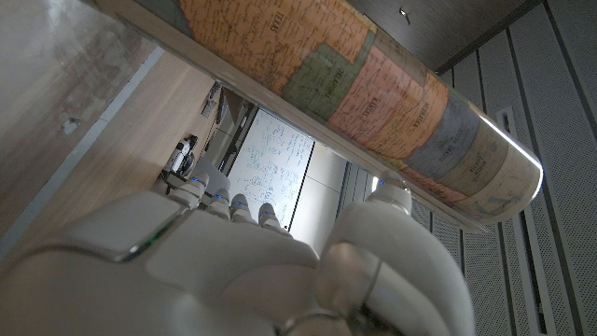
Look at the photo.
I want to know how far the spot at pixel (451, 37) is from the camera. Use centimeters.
That's 187.7 cm.

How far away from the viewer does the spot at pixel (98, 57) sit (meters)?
Around 0.184 m.

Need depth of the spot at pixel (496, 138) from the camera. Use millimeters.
The spot at pixel (496, 138) sits about 207 mm away.

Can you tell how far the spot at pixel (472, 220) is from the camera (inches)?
9.7 in or so.

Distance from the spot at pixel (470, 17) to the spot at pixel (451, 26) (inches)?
Looks like 5.0 in.

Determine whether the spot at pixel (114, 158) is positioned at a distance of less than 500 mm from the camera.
yes

